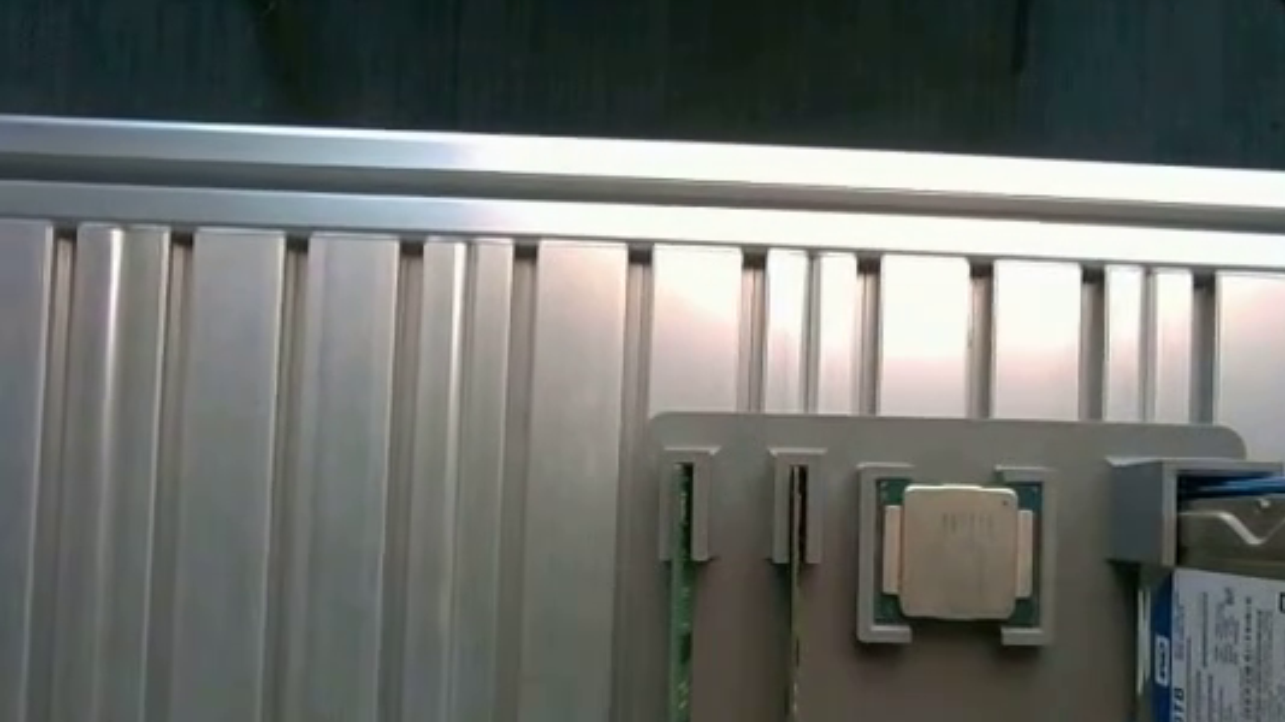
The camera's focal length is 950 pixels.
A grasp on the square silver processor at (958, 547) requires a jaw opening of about 3.8cm.
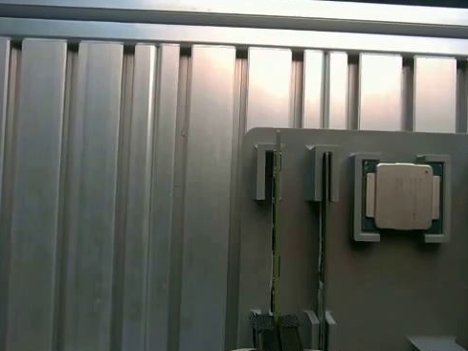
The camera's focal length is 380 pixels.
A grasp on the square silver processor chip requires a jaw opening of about 3.7cm.
